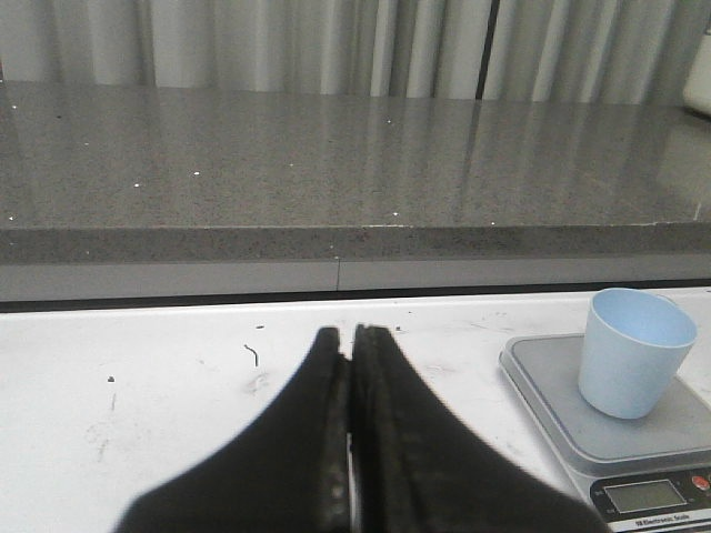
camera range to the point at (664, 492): 0.388 metres.
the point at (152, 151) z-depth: 0.753 metres.
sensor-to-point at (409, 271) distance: 0.627 metres.
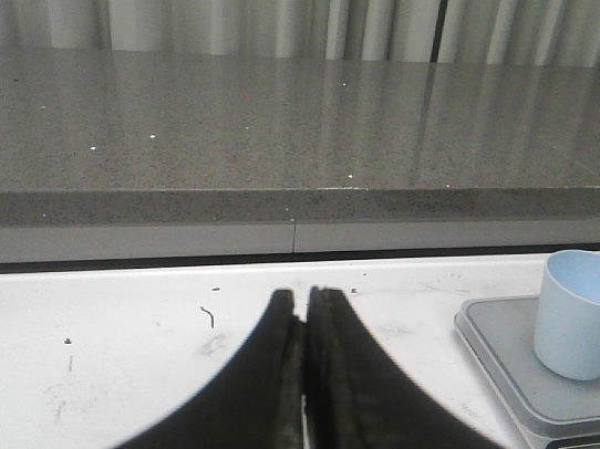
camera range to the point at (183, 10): 1.112 metres.
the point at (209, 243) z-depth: 0.604 metres.
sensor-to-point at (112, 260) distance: 0.599 metres.
